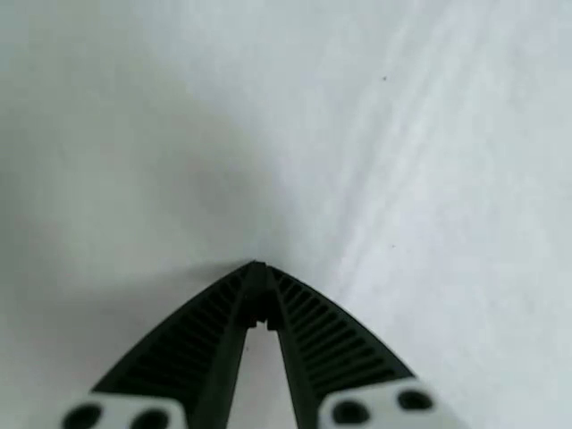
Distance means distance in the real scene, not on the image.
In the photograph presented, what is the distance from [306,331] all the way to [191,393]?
29 mm

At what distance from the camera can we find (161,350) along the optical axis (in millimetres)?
89

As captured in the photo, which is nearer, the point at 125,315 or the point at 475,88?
the point at 475,88

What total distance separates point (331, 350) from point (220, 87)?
73 millimetres

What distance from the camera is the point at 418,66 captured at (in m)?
0.104

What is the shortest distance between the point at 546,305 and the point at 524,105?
6.0 centimetres

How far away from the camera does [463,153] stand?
4.33 inches

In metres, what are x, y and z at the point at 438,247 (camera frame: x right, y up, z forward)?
(0.045, -0.010, 0.118)

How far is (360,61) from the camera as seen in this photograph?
10.5 centimetres

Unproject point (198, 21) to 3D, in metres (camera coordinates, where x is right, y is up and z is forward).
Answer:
(-0.022, 0.050, 0.105)

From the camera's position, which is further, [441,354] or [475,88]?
[441,354]

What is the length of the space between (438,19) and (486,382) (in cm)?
11.0

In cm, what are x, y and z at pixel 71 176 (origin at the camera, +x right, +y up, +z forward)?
(-6.3, 1.1, 12.0)

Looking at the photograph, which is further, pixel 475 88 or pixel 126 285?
pixel 126 285

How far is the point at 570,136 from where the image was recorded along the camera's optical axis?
10.7cm

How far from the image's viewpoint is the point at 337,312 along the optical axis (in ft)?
0.333

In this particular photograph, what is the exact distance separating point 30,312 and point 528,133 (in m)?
0.161

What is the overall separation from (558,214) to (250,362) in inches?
4.04

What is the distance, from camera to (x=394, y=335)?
128mm

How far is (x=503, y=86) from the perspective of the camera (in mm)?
104

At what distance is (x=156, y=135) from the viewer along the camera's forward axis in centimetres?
11.4
